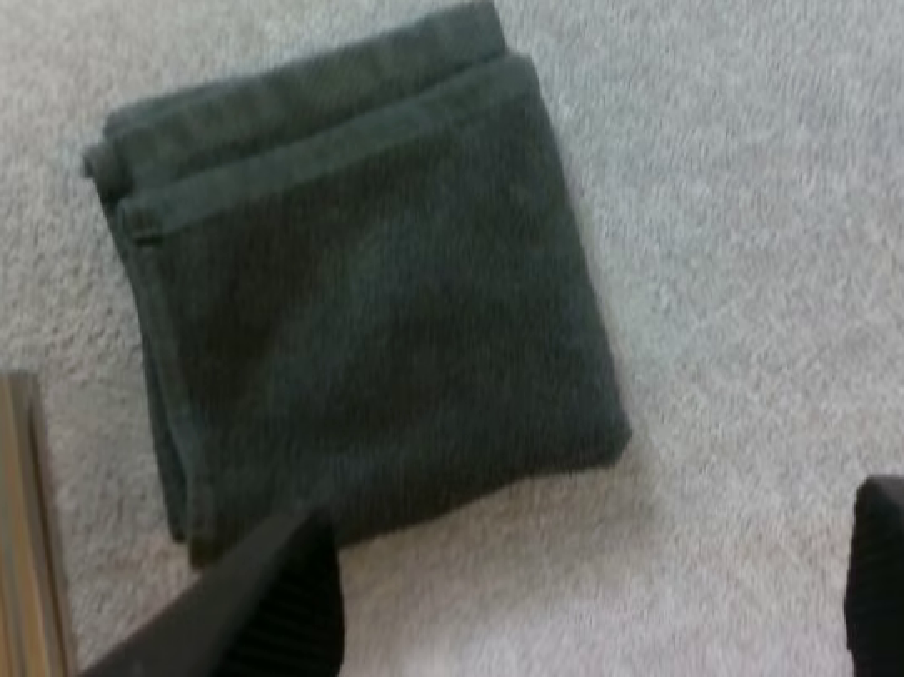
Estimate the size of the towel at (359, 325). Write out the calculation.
True size ≈ 15.3 cm
Edges: (292, 64), (411, 523)
Apparent size = √((411 - 292)² + (523 - 64)²) = 474 px
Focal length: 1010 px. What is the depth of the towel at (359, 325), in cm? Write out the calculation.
Distance from the camera = focal length · true size / apparent size = 1010 · 15.3 / 474 = 32.6 cm
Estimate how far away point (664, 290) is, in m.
0.337
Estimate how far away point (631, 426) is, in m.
0.333
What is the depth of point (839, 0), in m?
0.342
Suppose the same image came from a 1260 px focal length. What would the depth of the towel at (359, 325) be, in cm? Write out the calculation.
Distance from the camera = focal length · true size / apparent size = 1260 · 15.3 / 474 = 40.7 cm
